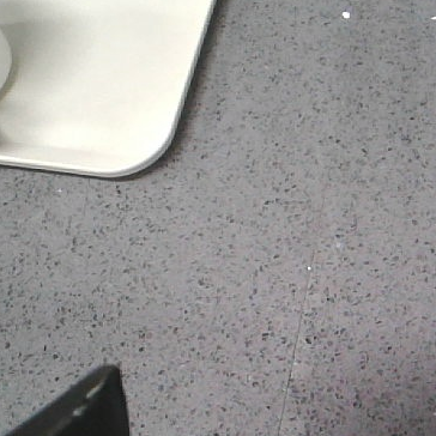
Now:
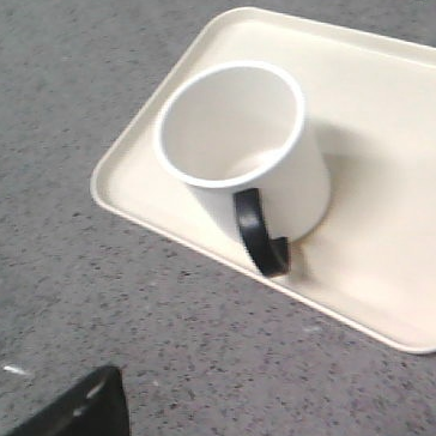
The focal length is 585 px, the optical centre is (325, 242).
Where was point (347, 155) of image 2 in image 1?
[28, 20]
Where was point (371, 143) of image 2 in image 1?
[50, 6]
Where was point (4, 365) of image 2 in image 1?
out of view
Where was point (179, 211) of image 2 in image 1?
out of view
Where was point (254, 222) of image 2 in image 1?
out of view
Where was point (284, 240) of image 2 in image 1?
out of view
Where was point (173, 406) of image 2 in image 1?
out of view
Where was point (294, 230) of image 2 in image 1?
out of view
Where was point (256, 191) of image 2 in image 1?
out of view
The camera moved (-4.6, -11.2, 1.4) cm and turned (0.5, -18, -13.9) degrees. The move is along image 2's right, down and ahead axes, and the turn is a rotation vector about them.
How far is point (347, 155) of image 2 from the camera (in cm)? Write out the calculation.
In image 1: (28, 20)
Lens distortion: too large to triangulate
Depth ≈ 43.1 cm
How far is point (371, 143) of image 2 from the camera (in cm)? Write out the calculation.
In image 1: (50, 6)
Lens distortion: small
With the camera's turn undone = (50, 6) rotated by (-0.5, 18, 13.9) degrees = (307, -4)
Disparity in y = -4 − 143 = -147 px
Pixels from centre = -4 − 242 = -246 px
Depth = (focal length × move down − pixels from centre × move ahead) ÷ disparity = (585 × (-11.2) − (-246) × 1.4) ÷ (-147) = (-6552 − (-344.4)) ÷ (-147) = -6207.6 ÷ (-147) = 42.2 cm
